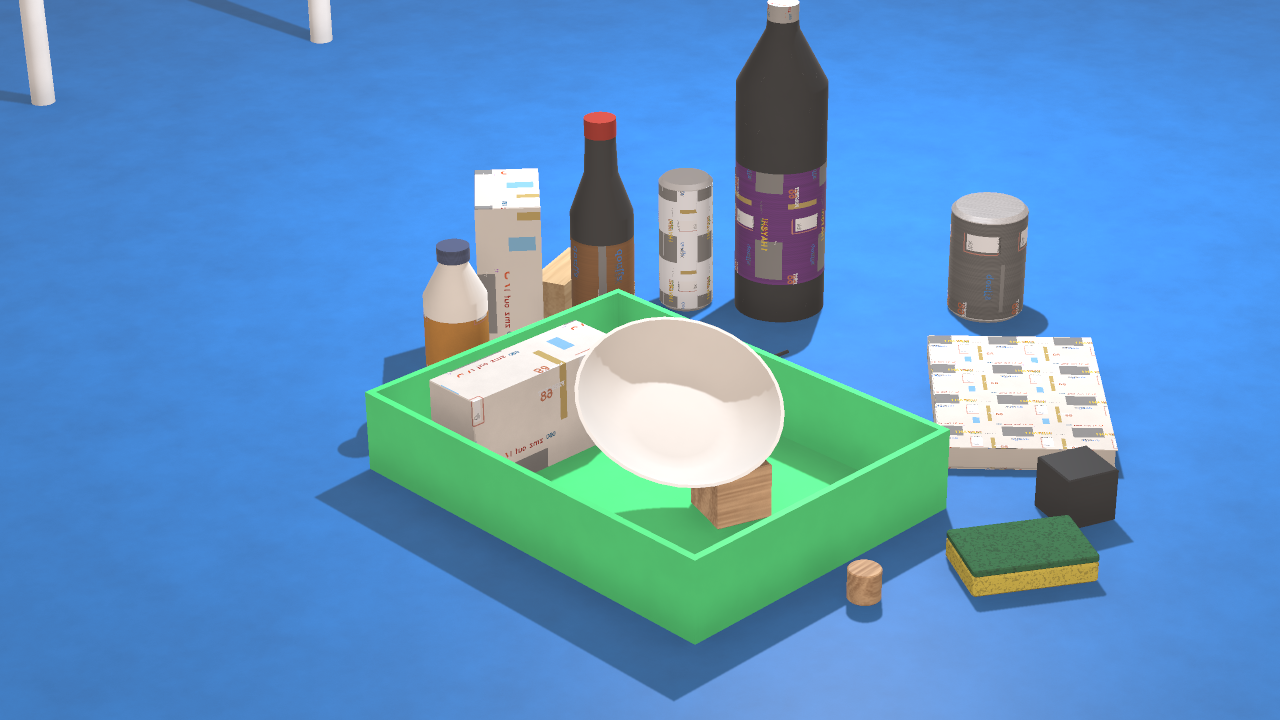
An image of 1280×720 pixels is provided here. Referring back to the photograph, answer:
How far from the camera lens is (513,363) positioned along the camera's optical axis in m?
2.154

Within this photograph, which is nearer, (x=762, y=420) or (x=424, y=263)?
(x=762, y=420)

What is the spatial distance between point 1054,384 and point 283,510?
0.701 m

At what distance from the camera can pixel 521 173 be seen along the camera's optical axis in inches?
92.71

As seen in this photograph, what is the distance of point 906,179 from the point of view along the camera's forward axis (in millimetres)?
2773

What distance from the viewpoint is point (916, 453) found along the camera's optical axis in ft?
6.750

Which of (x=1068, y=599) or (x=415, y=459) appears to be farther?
(x=415, y=459)

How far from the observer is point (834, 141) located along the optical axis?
2.879m

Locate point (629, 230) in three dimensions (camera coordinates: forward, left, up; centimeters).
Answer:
(233.9, 1.0, 12.1)

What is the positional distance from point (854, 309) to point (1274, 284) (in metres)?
0.427

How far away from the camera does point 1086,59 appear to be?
10.240 ft

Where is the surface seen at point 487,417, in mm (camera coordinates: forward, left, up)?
(2107, 128, -48)

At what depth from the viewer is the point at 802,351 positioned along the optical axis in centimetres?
238.7

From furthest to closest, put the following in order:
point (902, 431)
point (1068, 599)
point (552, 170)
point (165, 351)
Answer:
1. point (552, 170)
2. point (165, 351)
3. point (902, 431)
4. point (1068, 599)

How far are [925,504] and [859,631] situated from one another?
186 mm

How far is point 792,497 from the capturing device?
6.979 feet

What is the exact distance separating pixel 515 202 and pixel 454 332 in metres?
0.141
